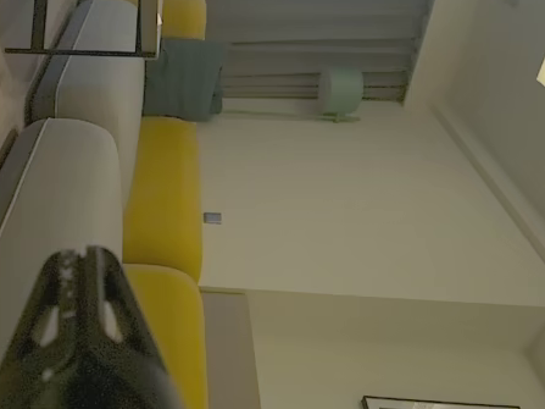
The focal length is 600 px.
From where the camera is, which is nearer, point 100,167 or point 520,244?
point 100,167

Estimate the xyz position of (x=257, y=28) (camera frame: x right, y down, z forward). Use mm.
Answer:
(-108, -1216, 4203)

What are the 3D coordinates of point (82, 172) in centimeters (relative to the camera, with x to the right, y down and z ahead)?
(-51.9, -8.9, 158.5)

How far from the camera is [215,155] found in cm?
371.8

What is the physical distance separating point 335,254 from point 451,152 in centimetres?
147.3

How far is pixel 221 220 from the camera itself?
316.0cm

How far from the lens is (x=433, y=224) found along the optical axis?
11.220ft

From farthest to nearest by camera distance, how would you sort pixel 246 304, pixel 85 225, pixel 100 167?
pixel 246 304
pixel 100 167
pixel 85 225

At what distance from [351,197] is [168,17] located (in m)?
1.407

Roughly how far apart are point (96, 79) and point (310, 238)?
1484 millimetres

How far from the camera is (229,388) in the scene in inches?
90.77

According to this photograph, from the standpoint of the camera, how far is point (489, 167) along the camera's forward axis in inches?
154.81

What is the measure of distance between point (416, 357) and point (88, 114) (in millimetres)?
1894

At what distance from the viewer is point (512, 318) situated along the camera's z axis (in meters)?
2.992

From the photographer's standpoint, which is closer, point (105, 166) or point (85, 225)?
point (85, 225)

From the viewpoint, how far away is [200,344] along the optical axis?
2.094 meters

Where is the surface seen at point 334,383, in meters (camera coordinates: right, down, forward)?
(0.247, 0.769, 2.748)

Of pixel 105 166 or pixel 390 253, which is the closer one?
pixel 105 166

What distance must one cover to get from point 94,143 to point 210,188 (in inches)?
65.70

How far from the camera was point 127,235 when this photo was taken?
2.329 meters

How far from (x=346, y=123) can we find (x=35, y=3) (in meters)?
2.871

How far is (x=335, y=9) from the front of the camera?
422.1cm

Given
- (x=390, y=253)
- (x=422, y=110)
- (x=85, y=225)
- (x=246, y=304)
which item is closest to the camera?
(x=85, y=225)
